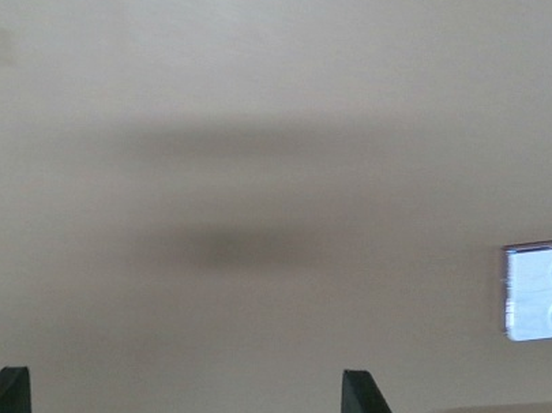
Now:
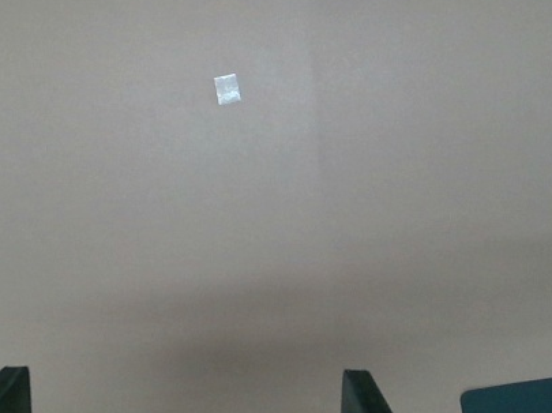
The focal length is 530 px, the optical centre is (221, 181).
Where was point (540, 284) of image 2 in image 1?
[371, 325]
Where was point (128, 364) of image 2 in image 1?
out of view
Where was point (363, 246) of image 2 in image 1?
[168, 268]
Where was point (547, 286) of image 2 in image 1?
[378, 329]
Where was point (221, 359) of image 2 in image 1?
out of view
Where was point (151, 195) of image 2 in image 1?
out of view
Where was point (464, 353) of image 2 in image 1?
[275, 392]
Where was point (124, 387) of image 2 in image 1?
out of view
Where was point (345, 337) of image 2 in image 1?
[141, 366]
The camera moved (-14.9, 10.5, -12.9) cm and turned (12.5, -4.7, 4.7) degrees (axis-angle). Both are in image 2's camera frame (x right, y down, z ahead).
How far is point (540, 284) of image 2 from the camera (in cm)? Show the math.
Same point in image 1: (371, 325)
Lens distortion: small
With the camera's turn undone = (371, 325) rotated by (-12.5, 4.7, -4.7) degrees = (453, 449)
Parallax in y = 449 - 284 = 165 px
Pixels from centre = 449 - 181 = 268 px
Depth = (focal length · move down - pixels from centre · move ahead) / parallax = (530 · 10.5 - 268 · (-12.9)) / 165 = (5565 - (-3457.2)) / 165 = 9022.2 / 165 = 54.7 cm
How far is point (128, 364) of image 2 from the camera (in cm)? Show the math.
Same point in image 1: out of view, so can't triangulate
Depth by eye ≈ 58.0 cm
